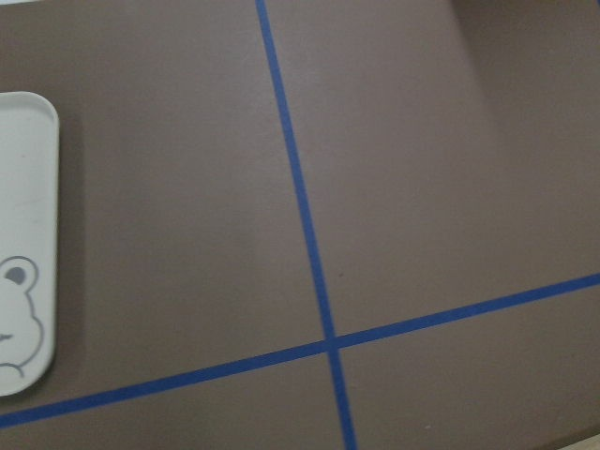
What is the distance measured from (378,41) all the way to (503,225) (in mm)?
231

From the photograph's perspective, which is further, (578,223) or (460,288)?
(578,223)

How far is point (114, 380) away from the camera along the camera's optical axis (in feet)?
1.156

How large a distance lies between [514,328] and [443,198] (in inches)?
5.36

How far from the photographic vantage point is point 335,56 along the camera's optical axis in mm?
452

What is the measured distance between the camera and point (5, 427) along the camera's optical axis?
13.22 inches

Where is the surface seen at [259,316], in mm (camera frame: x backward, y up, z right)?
(-377, -81, -36)

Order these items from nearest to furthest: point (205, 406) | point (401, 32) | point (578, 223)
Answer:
point (205, 406), point (578, 223), point (401, 32)

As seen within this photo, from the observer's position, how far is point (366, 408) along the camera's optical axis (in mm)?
366

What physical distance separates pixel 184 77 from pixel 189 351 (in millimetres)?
262

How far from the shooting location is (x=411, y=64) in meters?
0.459

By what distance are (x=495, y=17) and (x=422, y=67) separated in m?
0.115

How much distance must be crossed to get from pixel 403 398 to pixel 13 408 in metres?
0.317

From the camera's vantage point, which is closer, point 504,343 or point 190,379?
point 190,379

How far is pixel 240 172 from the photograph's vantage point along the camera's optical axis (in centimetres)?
40.9

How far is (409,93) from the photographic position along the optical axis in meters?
0.450

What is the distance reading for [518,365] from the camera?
0.389m

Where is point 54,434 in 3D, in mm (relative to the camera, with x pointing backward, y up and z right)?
(-338, -166, -193)

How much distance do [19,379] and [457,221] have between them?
40.4cm

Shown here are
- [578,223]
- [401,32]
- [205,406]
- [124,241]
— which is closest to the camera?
[205,406]

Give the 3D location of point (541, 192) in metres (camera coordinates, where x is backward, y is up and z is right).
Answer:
(-0.435, 0.031, 0.243)

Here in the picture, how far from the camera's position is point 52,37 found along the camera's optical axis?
426 millimetres

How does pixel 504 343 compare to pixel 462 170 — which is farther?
pixel 462 170
